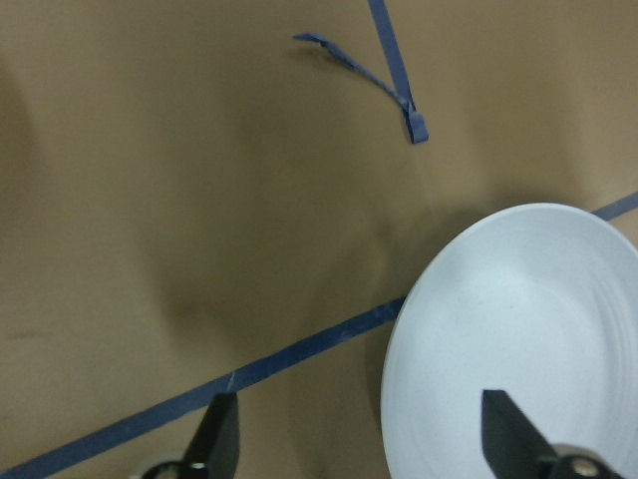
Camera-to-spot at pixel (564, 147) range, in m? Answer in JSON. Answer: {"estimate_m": 0.288}
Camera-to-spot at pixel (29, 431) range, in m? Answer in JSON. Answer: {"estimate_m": 0.200}
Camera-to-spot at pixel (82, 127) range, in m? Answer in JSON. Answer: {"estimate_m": 0.208}
